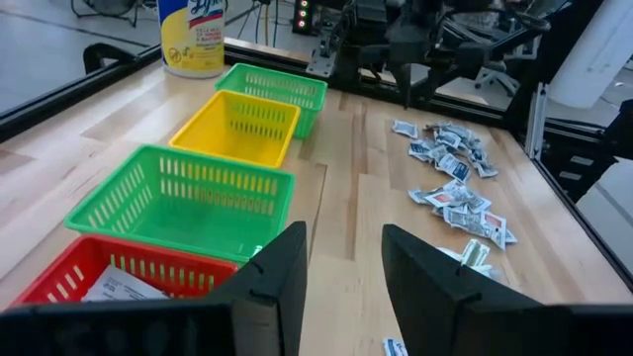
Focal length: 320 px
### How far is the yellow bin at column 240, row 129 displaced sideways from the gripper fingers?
Left: 12.3 centimetres.

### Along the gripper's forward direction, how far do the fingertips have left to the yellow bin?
35.4 centimetres.

